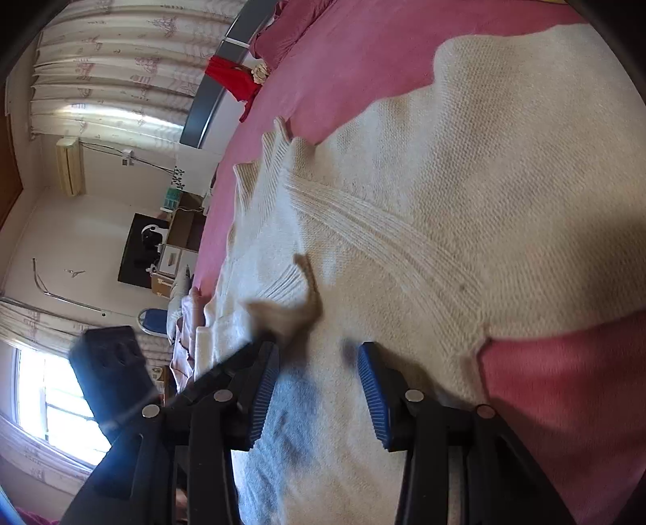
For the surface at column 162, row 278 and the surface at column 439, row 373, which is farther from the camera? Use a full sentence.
Seen from the camera, of the surface at column 162, row 278 and the surface at column 439, row 373 the further one is the surface at column 162, row 278.
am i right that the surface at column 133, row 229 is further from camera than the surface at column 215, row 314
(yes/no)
yes
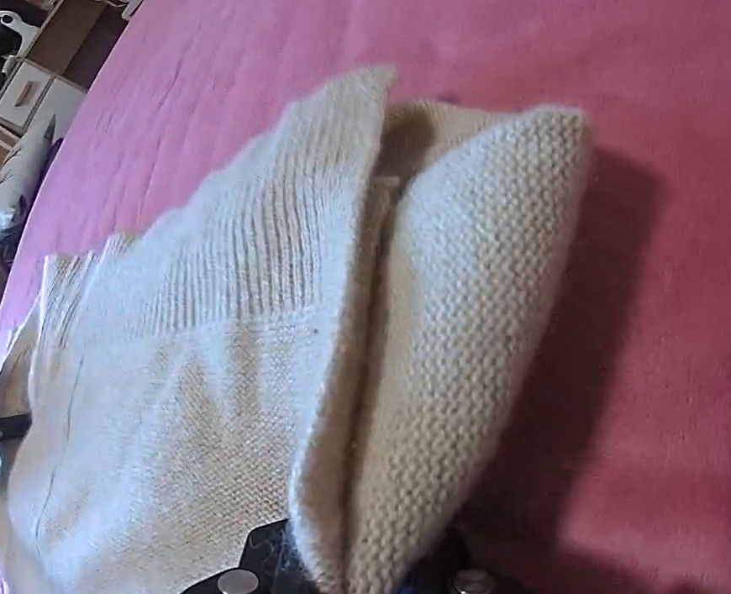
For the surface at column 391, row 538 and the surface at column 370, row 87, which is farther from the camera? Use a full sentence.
Seen from the camera, of the surface at column 391, row 538 and the surface at column 370, row 87 the further one is the surface at column 370, row 87.
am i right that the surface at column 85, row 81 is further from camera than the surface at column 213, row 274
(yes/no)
yes
